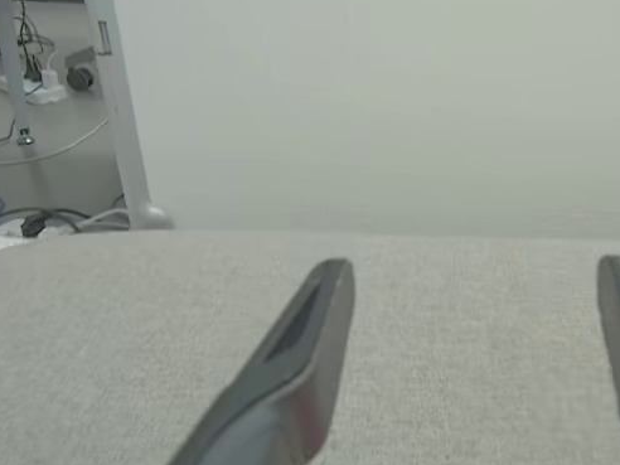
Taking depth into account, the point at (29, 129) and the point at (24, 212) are 49.5 cm apart.
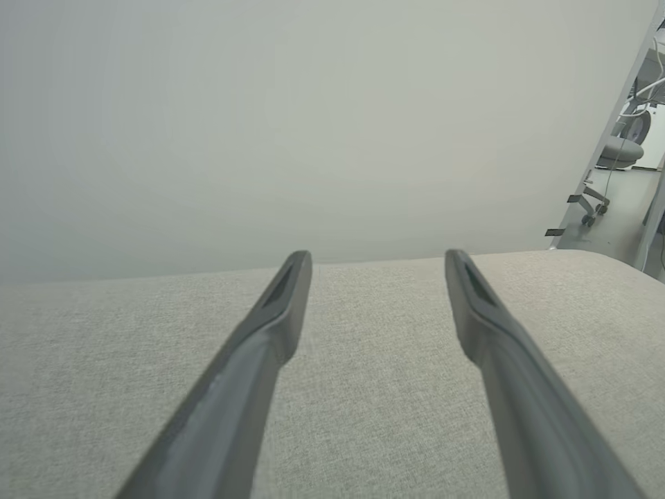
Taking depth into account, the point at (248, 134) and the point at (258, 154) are 3.2 cm apart.
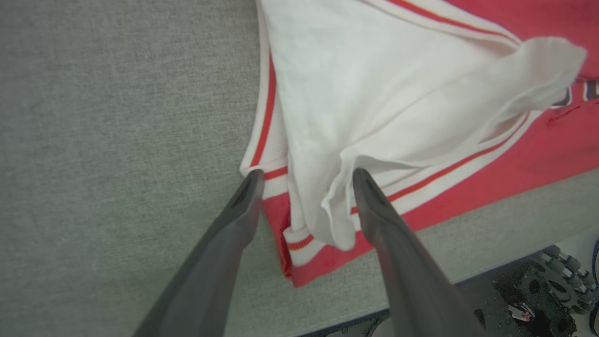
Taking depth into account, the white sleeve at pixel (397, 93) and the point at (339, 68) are 3.4 cm apart.
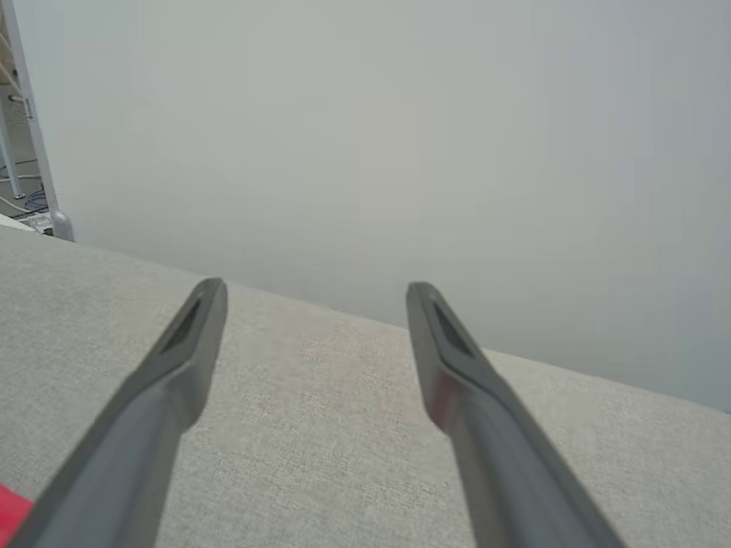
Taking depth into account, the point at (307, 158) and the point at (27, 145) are 177.4 cm apart.
